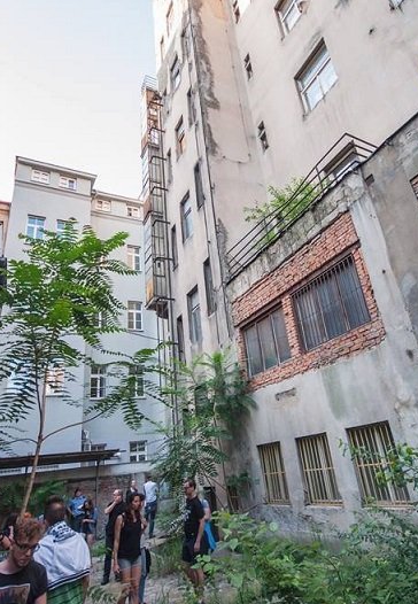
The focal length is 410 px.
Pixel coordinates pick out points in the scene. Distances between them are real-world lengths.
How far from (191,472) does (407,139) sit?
941 centimetres

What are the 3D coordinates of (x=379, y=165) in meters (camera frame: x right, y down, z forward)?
(3.32, -2.65, 7.67)

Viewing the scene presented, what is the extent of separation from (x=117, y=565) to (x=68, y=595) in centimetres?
228

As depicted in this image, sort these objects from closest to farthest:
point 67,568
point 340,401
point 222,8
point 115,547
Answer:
point 67,568, point 115,547, point 340,401, point 222,8

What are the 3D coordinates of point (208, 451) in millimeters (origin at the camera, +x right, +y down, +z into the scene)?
(7, 4011, 11494)

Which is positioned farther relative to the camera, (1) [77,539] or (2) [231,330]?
(2) [231,330]

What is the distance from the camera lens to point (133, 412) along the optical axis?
786 cm

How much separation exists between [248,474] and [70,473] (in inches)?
390

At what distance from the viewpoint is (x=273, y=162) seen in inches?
596

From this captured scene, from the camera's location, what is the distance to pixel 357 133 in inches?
433

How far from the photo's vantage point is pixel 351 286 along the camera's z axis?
849cm

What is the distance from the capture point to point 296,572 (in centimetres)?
340

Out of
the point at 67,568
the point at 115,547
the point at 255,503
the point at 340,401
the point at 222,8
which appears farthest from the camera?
the point at 222,8

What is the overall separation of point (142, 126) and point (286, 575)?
2461 centimetres

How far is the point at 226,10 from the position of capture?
19.2 meters

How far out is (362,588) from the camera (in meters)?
3.54

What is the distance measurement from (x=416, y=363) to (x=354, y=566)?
148 inches

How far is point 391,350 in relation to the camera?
24.0 ft

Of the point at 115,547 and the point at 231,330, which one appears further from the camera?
the point at 231,330

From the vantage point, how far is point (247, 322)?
1222 centimetres

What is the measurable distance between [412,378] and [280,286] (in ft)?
14.4

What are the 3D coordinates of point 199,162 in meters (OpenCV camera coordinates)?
(-0.39, -5.86, 16.78)

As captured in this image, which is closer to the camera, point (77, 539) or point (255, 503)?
point (77, 539)
